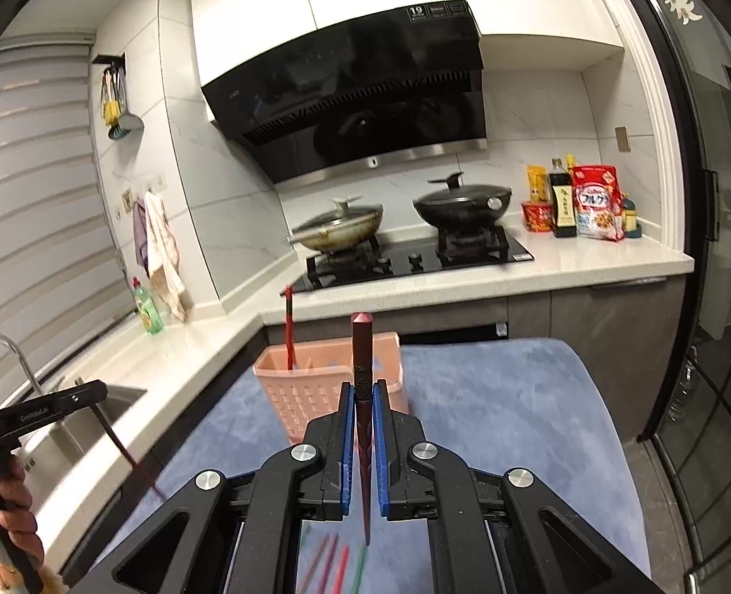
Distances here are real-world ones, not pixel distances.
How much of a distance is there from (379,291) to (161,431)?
60.2cm

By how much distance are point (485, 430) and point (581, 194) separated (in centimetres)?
87.8

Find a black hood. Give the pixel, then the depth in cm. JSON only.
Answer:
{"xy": [353, 96], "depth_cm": 86.2}

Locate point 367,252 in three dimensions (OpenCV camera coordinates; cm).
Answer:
(0.9, -15.8, 109.9)

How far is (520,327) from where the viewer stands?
28.43 inches

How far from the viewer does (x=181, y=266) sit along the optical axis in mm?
873

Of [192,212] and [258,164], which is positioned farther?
[258,164]

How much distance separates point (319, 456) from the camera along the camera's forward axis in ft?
0.23

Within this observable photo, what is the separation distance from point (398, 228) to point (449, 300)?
62.6 cm

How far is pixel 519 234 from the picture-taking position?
1.00m

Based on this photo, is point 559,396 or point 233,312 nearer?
point 559,396

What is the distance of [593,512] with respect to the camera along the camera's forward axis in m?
0.20

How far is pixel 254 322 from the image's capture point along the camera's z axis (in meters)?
0.83

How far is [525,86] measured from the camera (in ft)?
2.98

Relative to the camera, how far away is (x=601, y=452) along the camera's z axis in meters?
0.26

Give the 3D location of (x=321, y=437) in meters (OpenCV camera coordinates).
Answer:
(-0.013, 0.040, 0.081)

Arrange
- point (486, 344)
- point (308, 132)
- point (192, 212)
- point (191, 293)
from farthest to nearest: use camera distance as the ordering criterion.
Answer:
point (308, 132)
point (191, 293)
point (192, 212)
point (486, 344)

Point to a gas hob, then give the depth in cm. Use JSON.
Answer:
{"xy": [412, 264], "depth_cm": 88.3}

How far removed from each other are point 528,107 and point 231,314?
135.0 centimetres
